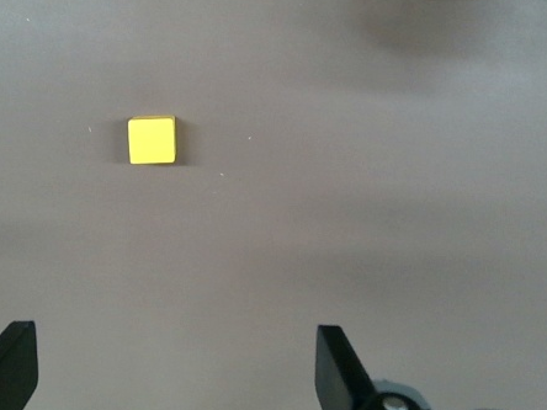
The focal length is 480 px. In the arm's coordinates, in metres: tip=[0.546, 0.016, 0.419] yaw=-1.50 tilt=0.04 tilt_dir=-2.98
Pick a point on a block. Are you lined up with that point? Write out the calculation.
Block: at (152, 139)
Spot straight below the gripper: (199, 159)
Error right in the image ≈ -0.051 m
Error up in the image ≈ 0.031 m
Image right, in the arm's axes = (cos(yaw), sin(yaw)) = (cos(-1.50), sin(-1.50)) = (0.071, -0.997)
Image up, in the arm's axes = (-sin(yaw), cos(yaw)) = (0.997, 0.071)
Move = error right × image right + error up × image up = -0.051 × (0.071, -0.997) + 0.031 × (0.997, 0.071) = (0.027, 0.053) m
Goal = tip + move = (0.546, 0.016) + (0.027, 0.053) = (0.573, 0.069) m
Length of the move = √(0.027² + 0.053²) = 0.059 m
Lined up (within 0.02 m)? 0.059 ≥ 0.02, so no
